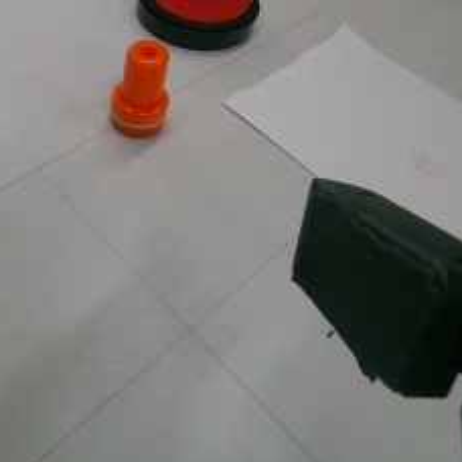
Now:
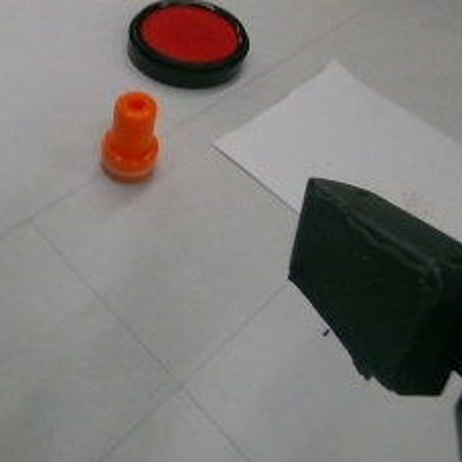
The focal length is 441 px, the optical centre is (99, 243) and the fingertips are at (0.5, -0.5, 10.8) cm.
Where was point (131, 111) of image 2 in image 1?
[143, 58]
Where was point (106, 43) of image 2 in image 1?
[114, 5]
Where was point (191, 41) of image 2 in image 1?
[201, 2]
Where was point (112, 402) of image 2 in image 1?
[121, 344]
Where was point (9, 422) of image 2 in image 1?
[17, 361]
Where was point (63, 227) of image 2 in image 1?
[72, 177]
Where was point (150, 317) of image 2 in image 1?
[160, 264]
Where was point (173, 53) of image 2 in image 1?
[183, 13]
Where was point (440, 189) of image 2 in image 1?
[451, 150]
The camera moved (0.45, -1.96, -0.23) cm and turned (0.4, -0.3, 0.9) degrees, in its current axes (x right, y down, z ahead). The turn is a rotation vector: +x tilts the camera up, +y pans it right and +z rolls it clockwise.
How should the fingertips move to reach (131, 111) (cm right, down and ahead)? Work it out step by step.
Same point in image 1: (143, 58)
Lens distortion: small
With the camera's turn undone = (143, 58) rotated by (-0.4, 0.3, -0.9) degrees = (142, 61)
Disparity in y = 61 − 111 = -50 px
Pixels from centre = 61 − 243 = -182 px
Depth = (focal length × move down − pixels from centre × move ahead) / disparity = (441 × (-1.96) − (-182) × (-0.23)) / (-50) = (-864.36 − 41.86) / (-50) = -906.22 / (-50) = 18.1 cm
Right of the camera = (x − centre x) × depth / focal length = (131 − 99) × 18.1 / 441 = 1.3 cm
Down from the camera = (y − centre y) × depth / focal length = (111 − 243) × 18.1 / 441 = -5.4 cm
Offset = (right, down, depth) − fingertips = (1.3, -5.4, 18.1) − (0.5, -0.5, 10.8) = (0.8, -4.9, 7.3) cm
Is that point where the fingertips would close? no
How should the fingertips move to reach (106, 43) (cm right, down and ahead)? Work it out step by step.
Same point in image 1: (114, 5)
Lens distortion: small
With the camera's turn undone = (114, 5) rotated by (-0.4, 0.3, -0.9) degrees = (113, 9)
Disparity in y = 9 − 43 = -34 px
Pixels from centre = 9 − 243 = -234 px
Depth = (focal length × move down − pixels from centre × move ahead) / disparity = (441 × (-1.96) − (-234) × (-0.23)) / (-34) = (-864.36 − 53.82) / (-34) = -918.18 / (-34) = 27.0 cm
Right of the camera = (x − centre x) × depth / focal length = (106 − 99) × 27.0 / 441 = 0.4 cm
Down from the camera = (y − centre y) × depth / focal length = (43 − 243) × 27.0 / 441 = -12.2 cm
Offset = (right, down, depth) − fingertips = (0.4, -12.2, 27.0) − (0.5, -0.5, 10.8) = (-0.1, -11.7, 16.2) cm
Is that point where the fingertips would close? no
